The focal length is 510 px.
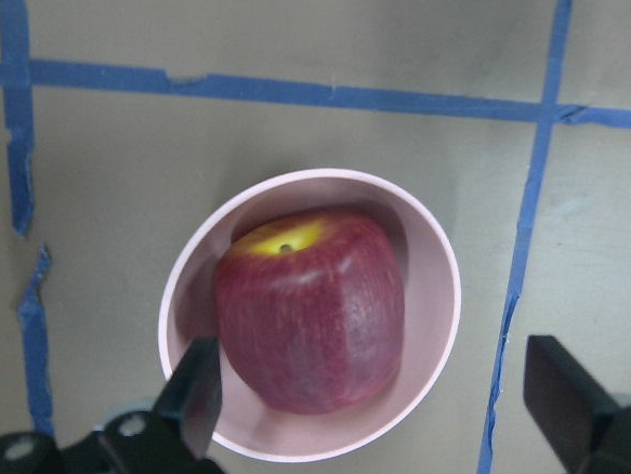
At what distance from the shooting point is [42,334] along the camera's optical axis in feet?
0.72

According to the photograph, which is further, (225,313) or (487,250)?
(487,250)

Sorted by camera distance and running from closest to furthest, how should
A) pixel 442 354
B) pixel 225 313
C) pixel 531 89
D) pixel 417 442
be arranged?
pixel 225 313 → pixel 442 354 → pixel 531 89 → pixel 417 442

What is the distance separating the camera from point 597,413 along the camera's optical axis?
10.5cm

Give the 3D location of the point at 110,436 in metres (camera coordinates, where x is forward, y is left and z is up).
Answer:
(0.097, 0.038, -0.037)

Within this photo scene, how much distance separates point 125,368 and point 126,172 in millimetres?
90

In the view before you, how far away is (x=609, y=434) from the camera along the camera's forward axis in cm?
9.6

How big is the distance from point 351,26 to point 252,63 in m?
0.05

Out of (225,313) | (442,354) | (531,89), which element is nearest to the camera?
(225,313)

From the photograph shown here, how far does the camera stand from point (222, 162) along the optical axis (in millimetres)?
222

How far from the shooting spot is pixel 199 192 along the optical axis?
22.2cm

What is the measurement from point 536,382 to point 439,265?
0.333 ft

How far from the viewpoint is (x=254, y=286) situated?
197mm

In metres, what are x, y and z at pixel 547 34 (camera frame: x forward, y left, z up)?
(0.246, -0.115, 0.101)

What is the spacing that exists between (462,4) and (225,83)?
0.12 meters

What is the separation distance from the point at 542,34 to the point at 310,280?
0.17 meters

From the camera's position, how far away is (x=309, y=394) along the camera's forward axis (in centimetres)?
20.4

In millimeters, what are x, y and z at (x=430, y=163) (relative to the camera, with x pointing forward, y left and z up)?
(248, -57, 36)

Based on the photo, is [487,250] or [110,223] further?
[487,250]

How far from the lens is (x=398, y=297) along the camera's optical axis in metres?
0.22

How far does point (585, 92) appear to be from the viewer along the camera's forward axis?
0.26m

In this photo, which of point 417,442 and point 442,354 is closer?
point 442,354

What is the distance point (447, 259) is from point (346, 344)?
2.57 inches
